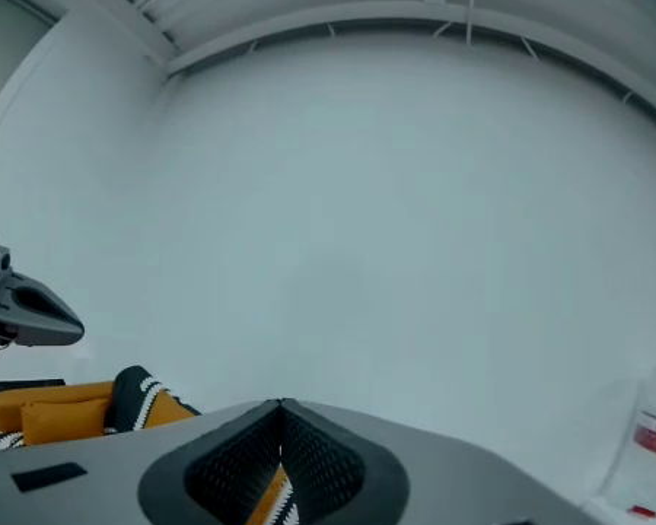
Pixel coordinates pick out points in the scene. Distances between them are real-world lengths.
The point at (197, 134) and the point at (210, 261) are 79.7 cm apart.
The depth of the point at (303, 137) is 82.7 cm.
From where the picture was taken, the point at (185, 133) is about 104.5 cm away.
